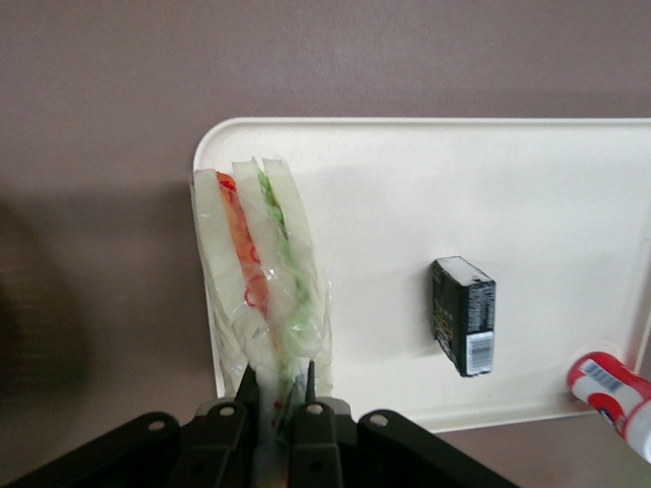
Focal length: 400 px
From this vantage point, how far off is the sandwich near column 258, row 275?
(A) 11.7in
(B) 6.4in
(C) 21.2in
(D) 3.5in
(B)
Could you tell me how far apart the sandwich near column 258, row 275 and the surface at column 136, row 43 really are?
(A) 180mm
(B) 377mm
(A)
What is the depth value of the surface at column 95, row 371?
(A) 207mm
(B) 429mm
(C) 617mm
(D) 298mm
(D)
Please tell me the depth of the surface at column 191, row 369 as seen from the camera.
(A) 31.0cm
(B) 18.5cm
(A)
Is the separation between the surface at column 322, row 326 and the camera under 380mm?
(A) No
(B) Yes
(B)
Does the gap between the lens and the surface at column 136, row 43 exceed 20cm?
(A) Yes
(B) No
(A)
